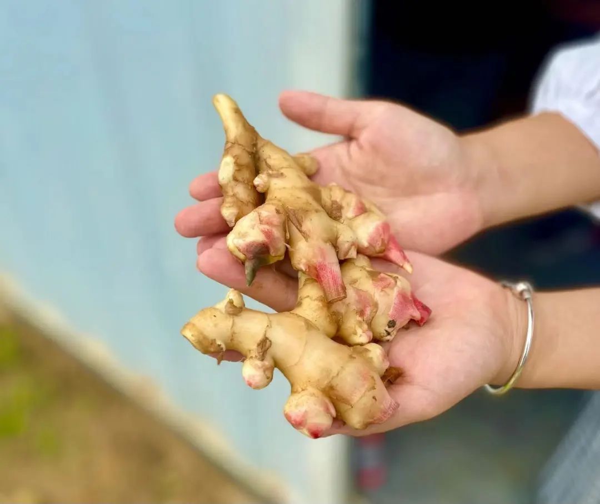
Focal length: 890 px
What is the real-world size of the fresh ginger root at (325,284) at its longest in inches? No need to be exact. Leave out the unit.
7
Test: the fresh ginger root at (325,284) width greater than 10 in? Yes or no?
no
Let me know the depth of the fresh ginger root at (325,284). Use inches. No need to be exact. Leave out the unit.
17
